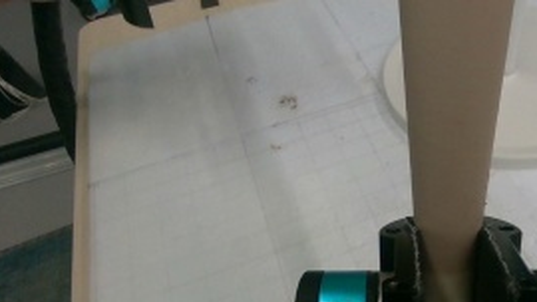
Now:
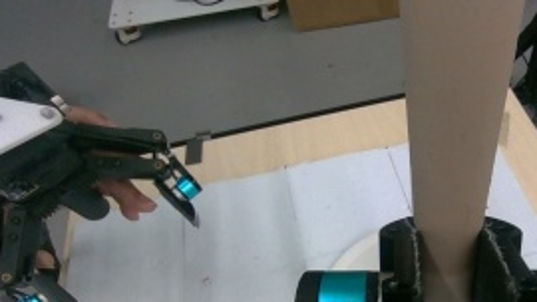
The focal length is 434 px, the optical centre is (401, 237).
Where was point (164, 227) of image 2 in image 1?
[190, 44]
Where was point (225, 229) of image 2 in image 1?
[261, 40]
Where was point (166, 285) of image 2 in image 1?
[204, 88]
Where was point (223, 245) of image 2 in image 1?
[262, 51]
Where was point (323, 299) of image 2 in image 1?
on the gripper
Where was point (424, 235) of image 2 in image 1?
on the gripper
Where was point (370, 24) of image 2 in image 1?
out of view
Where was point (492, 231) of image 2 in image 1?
on the gripper
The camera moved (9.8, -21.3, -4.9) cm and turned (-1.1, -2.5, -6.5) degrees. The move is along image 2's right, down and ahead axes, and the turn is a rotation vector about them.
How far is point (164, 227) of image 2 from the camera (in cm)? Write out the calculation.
Same point in image 1: (190, 44)
Lens distortion: small
With the camera's turn undone = (190, 44) rotated by (1.1, 2.5, 6.5) degrees = (234, 16)
Shift in y = 16 - 227 = -211 px
Pixels from centre = 16 - 237 = -221 px
Depth = (focal length * move down - pixels from centre * move ahead) / shift = (434 * (-21.3) - (-221) * (-4.9)) / (-211) = (-9244.2 - 1082.9) / (-211) = -10327.1 / (-211) = 48.9 cm
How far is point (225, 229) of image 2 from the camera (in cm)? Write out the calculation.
Same point in image 1: (261, 40)
Lens distortion: small
With the camera's turn undone = (261, 40) rotated by (1.1, 2.5, 6.5) degrees = (304, 19)
Shift in y = 19 - 229 = -210 px
Pixels from centre = 19 - 237 = -218 px
Depth = (focal length * move down - pixels from centre * move ahead) / shift = (434 * (-21.3) - (-218) * (-4.9)) / (-210) = (-9244.2 - 1068.2) / (-210) = -10312.4 / (-210) = 49.1 cm
